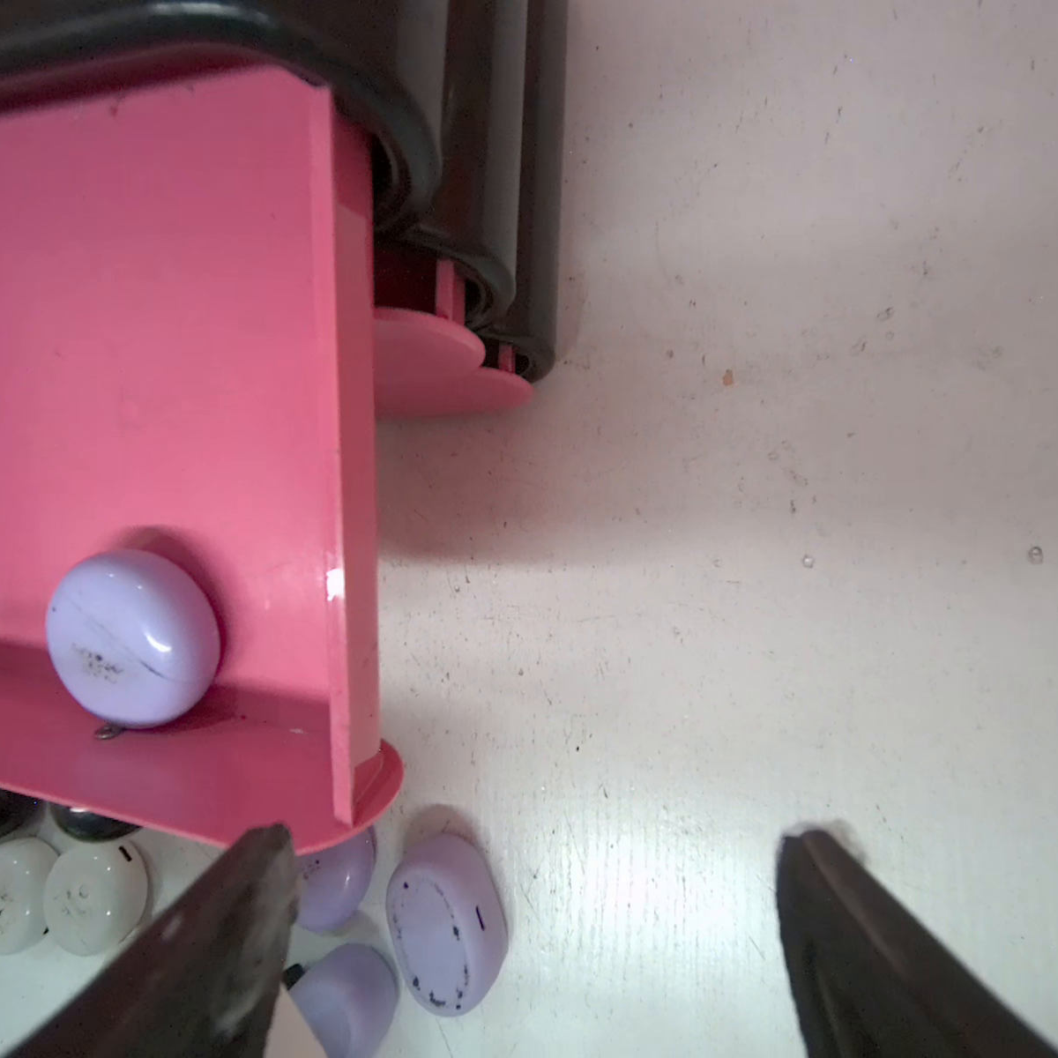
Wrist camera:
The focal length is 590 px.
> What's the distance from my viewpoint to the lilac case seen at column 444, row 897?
roughly 23.7 cm
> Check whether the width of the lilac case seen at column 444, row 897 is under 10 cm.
yes
